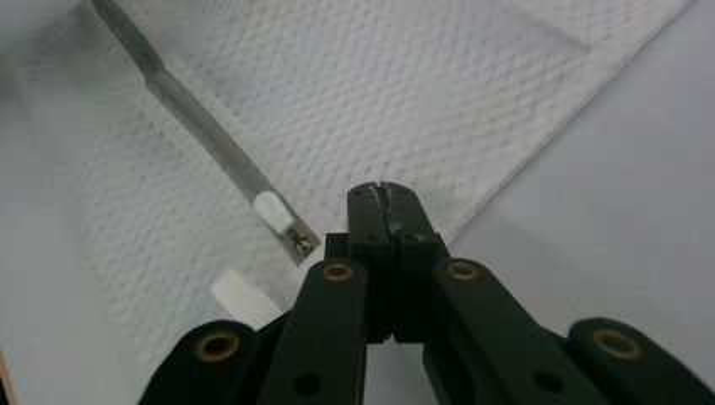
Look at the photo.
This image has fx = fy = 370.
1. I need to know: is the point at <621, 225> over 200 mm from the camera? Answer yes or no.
no
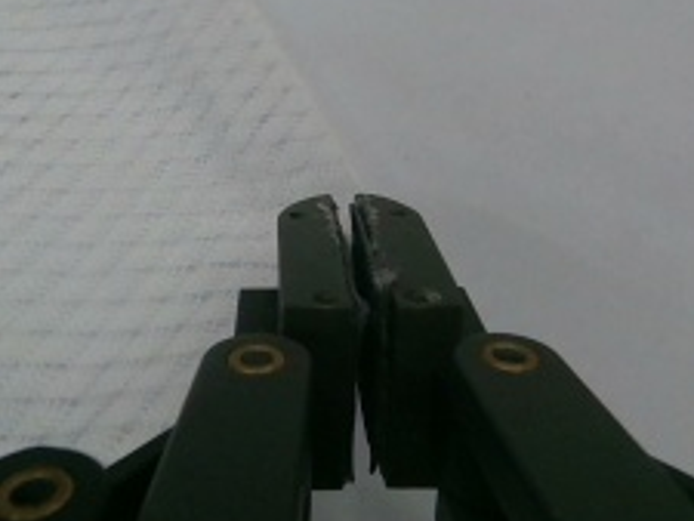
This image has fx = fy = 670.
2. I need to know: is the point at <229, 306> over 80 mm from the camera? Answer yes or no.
yes
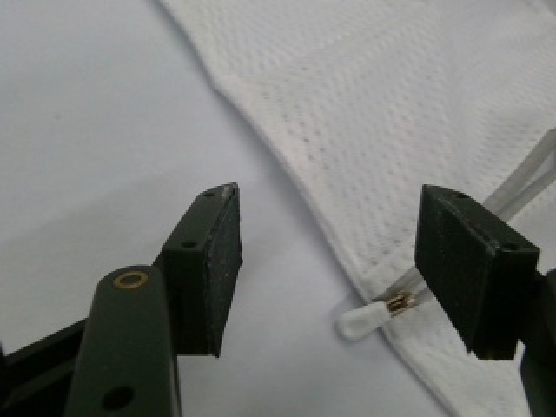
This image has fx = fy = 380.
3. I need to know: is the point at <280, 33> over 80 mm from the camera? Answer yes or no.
yes
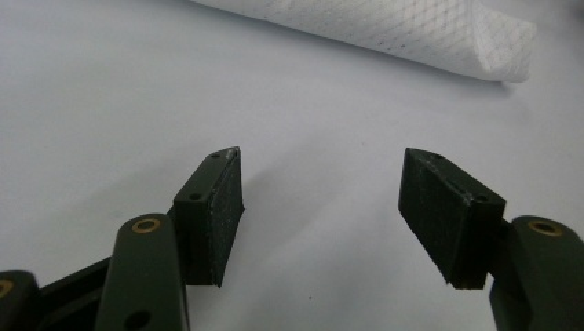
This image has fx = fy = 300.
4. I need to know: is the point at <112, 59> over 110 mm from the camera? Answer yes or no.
yes
